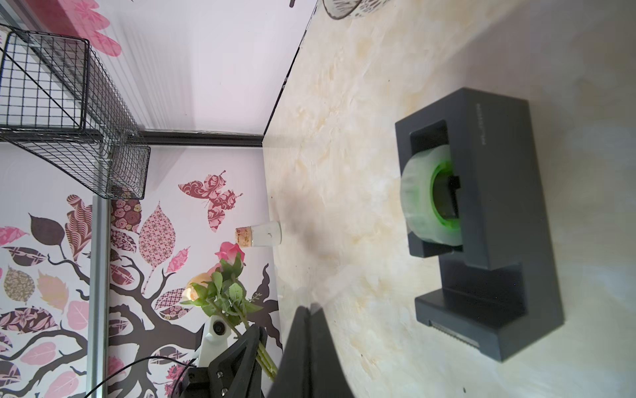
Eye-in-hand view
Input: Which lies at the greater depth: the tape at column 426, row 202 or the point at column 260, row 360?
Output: the point at column 260, row 360
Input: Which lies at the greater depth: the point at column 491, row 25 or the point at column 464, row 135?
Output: the point at column 491, row 25
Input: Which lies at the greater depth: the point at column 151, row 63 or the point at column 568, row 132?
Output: the point at column 151, row 63
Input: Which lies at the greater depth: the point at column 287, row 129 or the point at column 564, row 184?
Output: the point at column 287, row 129
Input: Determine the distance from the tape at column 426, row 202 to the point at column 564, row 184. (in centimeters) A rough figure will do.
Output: 7 cm
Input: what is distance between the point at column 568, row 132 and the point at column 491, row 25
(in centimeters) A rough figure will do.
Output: 8 cm
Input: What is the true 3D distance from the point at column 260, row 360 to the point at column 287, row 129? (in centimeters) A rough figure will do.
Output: 41 cm
